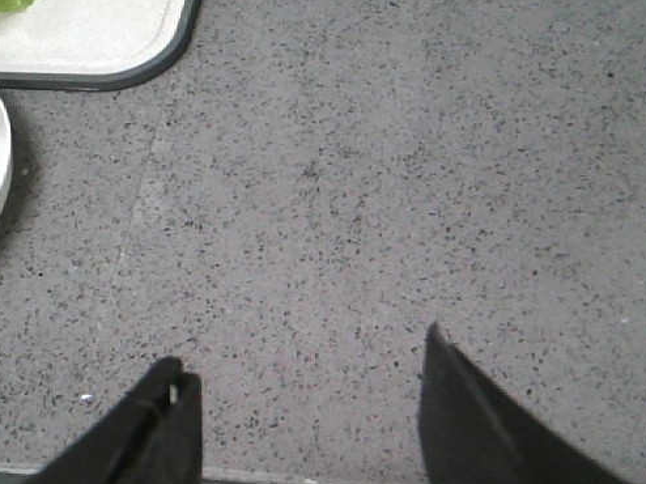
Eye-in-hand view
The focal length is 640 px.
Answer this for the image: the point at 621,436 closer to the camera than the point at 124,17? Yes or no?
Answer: Yes
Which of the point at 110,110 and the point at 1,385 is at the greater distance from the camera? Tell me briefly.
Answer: That would be the point at 110,110.
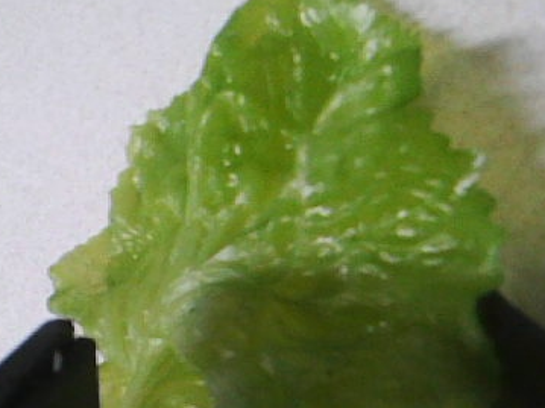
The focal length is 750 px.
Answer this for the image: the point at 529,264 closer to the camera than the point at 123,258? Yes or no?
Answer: Yes
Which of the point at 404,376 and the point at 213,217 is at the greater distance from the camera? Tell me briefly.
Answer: That would be the point at 213,217.
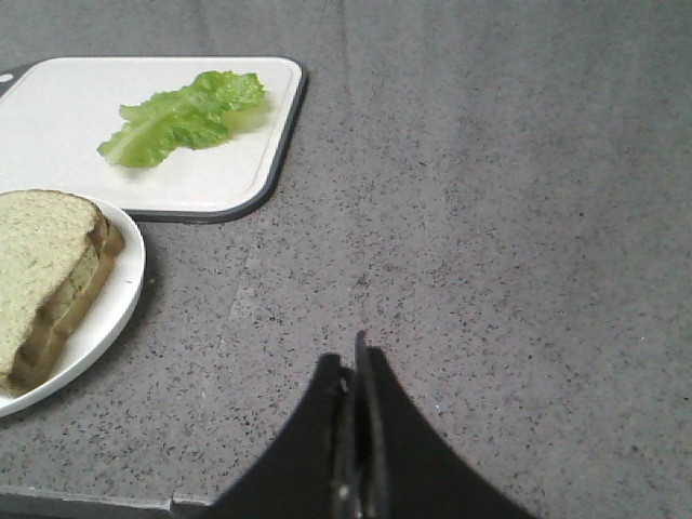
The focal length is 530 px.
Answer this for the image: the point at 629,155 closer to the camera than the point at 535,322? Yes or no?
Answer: No
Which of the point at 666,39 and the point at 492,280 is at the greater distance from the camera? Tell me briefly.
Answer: That would be the point at 666,39.
